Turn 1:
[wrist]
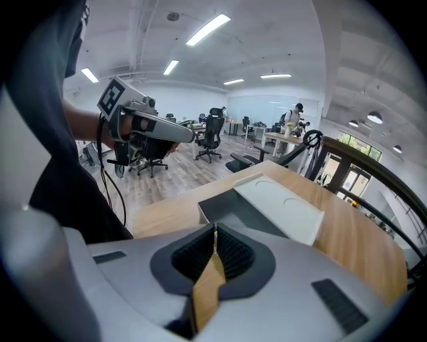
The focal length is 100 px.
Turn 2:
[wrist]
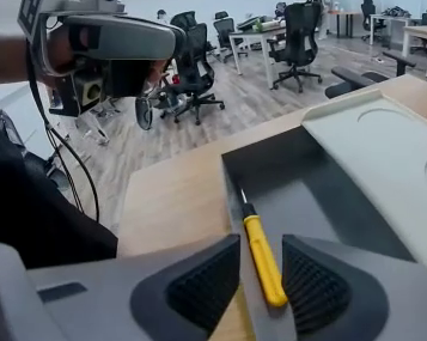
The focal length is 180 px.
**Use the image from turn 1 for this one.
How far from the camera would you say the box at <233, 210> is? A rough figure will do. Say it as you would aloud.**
Twenty-three centimetres

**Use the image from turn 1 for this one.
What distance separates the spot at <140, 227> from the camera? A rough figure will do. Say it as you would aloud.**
Twenty-three centimetres

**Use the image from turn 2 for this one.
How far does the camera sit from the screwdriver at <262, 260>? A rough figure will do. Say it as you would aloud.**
Sixteen centimetres

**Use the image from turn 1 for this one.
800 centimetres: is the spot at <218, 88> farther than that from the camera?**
No

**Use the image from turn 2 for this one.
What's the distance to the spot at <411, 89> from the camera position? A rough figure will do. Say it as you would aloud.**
Twenty-five centimetres

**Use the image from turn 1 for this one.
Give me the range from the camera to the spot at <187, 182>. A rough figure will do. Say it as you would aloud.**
One hundred seventy centimetres

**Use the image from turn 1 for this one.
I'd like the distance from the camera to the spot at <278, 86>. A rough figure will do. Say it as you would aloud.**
Three hundred eighteen centimetres

